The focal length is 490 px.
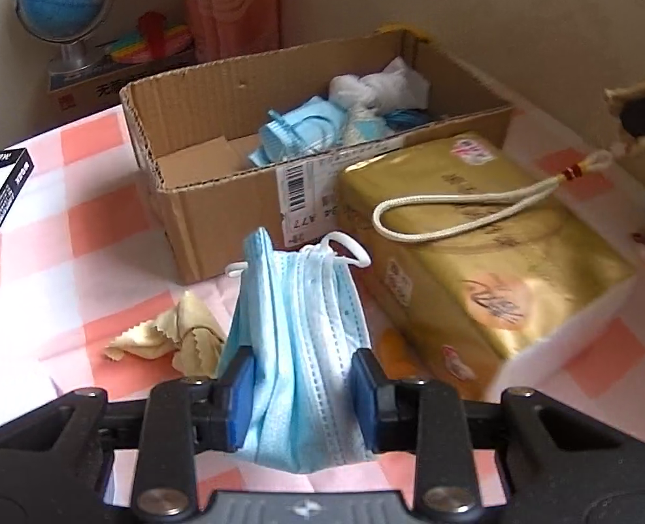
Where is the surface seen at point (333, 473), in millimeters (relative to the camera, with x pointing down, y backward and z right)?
(92, -199, 5)

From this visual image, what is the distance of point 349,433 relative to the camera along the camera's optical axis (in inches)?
4.97

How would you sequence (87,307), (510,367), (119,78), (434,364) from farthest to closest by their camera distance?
(119,78), (87,307), (434,364), (510,367)

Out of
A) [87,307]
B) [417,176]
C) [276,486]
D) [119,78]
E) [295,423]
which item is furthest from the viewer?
[119,78]

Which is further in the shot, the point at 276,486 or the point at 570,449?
the point at 276,486

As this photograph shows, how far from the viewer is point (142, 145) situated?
0.253 m

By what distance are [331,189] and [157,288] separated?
0.377 ft

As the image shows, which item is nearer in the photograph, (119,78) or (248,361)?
(248,361)

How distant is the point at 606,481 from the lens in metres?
0.057

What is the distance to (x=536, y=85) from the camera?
0.415 m

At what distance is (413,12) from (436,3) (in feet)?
0.149

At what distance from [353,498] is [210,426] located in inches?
1.84

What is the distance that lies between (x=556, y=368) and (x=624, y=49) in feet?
0.894

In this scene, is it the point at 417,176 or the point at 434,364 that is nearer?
the point at 434,364

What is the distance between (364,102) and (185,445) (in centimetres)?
30.2

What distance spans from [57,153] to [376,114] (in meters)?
0.270

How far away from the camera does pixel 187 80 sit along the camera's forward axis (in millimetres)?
315

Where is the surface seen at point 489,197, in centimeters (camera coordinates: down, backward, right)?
(-3.0, -22.4, 8.1)

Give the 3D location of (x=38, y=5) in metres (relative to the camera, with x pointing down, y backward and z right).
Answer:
(-0.512, -0.757, -0.568)

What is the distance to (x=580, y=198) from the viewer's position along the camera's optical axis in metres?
0.324

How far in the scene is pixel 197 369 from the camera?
213mm

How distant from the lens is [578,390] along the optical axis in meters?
0.221

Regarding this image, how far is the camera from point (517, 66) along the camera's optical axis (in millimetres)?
426
